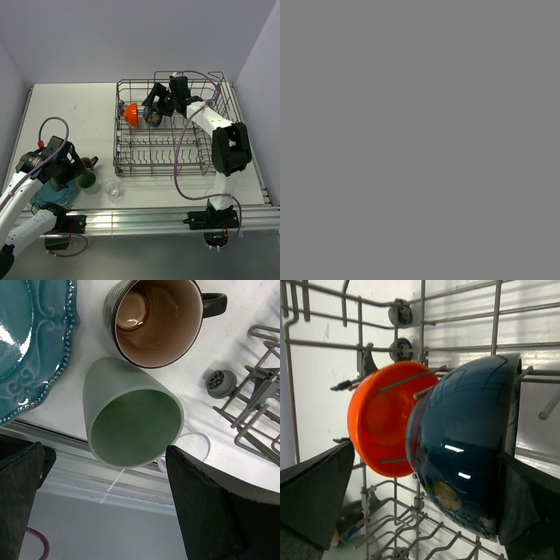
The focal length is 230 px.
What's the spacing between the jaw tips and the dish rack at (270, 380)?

17.7 cm.

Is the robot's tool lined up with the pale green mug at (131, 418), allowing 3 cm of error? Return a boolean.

False

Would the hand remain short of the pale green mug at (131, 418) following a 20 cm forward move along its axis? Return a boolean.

False

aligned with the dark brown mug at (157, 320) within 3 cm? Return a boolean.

False

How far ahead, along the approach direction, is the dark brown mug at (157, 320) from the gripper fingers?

13.2 cm.

